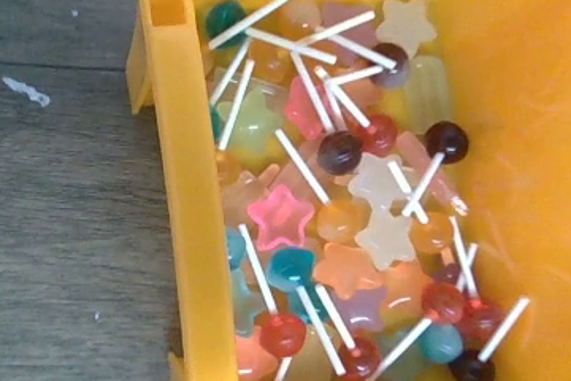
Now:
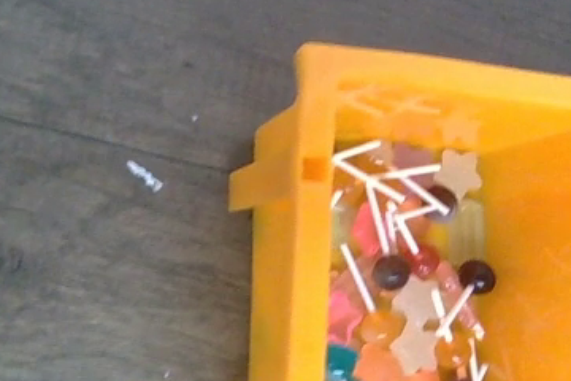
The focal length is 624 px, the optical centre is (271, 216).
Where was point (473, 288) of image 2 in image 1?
[443, 155]
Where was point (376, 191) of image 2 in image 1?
[304, 58]
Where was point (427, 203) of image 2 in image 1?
[370, 64]
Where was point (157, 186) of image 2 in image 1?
[45, 101]
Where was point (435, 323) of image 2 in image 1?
[402, 202]
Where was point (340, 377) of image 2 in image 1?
[296, 283]
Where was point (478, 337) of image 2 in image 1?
[460, 213]
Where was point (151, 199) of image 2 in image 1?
[40, 117]
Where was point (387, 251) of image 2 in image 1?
[332, 129]
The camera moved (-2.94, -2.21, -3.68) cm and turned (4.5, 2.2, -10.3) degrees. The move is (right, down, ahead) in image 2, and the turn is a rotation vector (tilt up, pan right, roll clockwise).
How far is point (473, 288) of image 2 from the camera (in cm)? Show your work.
Same point in image 1: (443, 155)
Lens distortion: small
With the camera's turn undone = (443, 155) rotated by (-4.5, -2.2, 10.3) degrees = (421, 233)
Disparity in y = 233 - 288 = -55 px
Pixels from centre = 233 - 216 = 17 px
Depth = (focal length * move down - pixels from centre * move ahead) / disparity = (624 * (-2.21) - 17 * (-3.68)) / (-55) = (-1379.04 - (-62.56)) / (-55) = -1316.48 / (-55) = 23.9 cm
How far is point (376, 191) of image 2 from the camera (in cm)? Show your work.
Same point in image 1: (304, 58)
Lens distortion: small
With the camera's turn undone = (304, 58) rotated by (-4.5, -2.2, 10.3) degrees = (303, 115)
Disparity in y = 115 - 191 = -76 px
Pixels from centre = 115 - 216 = -101 px
Depth = (focal length * move down - pixels from centre * move ahead) / disparity = (624 * (-2.21) - (-101) * (-3.68)) / (-76) = (-1379.04 - 371.68) / (-76) = -1750.72 / (-76) = 23.0 cm
